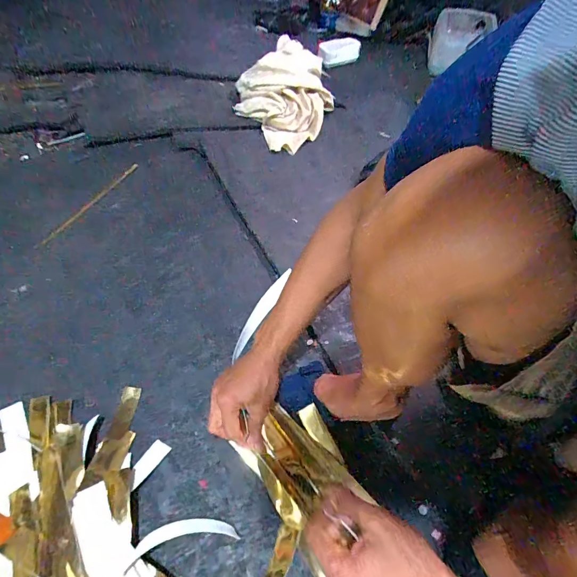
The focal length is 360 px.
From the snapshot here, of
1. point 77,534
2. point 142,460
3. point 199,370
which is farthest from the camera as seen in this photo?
point 199,370

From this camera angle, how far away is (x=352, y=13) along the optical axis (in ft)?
3.832

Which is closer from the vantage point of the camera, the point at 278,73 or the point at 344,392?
the point at 344,392

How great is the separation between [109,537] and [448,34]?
1391 millimetres

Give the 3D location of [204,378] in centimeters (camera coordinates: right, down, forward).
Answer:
(-13.8, 14.7, 58.1)

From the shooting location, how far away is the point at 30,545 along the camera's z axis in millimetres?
390

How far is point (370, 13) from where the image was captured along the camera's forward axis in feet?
3.946

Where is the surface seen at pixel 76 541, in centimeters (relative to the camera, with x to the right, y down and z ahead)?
(-23.7, 28.4, 39.9)

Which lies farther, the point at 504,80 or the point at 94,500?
the point at 94,500

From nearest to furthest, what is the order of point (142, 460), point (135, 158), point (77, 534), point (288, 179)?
point (77, 534) < point (142, 460) < point (135, 158) < point (288, 179)

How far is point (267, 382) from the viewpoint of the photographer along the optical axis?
46.1 cm

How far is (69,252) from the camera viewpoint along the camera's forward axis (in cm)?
60.5

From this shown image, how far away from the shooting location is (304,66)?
0.960 m

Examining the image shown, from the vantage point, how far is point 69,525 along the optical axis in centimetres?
40.9

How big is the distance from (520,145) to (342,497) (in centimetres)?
42.8

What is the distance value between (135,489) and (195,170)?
0.615m

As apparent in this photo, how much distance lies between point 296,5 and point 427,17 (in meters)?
0.448

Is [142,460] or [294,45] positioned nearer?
[142,460]

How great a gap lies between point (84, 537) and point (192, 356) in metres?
0.267

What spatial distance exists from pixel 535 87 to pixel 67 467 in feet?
1.893

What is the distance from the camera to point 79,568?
38.0 centimetres

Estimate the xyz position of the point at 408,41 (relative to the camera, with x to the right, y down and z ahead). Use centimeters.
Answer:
(38.5, -79.3, 114.3)

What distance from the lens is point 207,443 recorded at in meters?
0.518
